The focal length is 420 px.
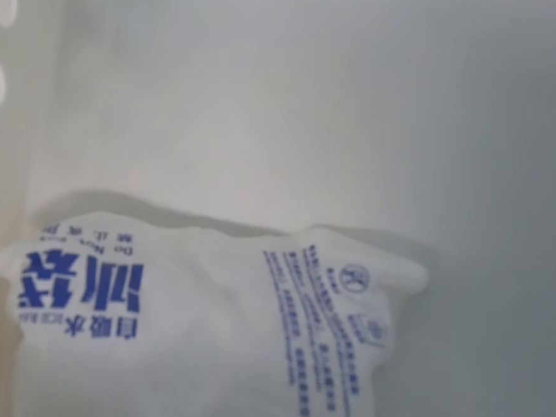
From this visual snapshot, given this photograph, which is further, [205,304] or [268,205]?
[268,205]

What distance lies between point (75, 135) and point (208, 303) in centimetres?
5.2

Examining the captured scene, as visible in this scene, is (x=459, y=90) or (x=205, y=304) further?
(x=459, y=90)

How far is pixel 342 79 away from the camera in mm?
108

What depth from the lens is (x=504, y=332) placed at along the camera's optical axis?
0.109m

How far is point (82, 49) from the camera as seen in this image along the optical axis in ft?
0.324

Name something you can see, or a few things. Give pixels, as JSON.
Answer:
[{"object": "pack", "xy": [198, 392]}]

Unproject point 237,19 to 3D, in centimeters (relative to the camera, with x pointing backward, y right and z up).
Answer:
(-10.6, -1.1, 4.1)

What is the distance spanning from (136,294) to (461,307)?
0.074 meters

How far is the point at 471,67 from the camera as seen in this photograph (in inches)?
4.42

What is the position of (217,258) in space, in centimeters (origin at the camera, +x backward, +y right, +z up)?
(-8.9, -1.3, -1.0)

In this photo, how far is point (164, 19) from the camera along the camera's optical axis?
10.3cm

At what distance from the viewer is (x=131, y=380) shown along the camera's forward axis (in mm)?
70

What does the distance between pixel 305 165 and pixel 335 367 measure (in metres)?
0.044

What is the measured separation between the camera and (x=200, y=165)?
0.333 feet

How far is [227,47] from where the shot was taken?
0.344 feet

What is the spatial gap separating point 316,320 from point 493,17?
0.076 m

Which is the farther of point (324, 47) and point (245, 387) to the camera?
point (324, 47)
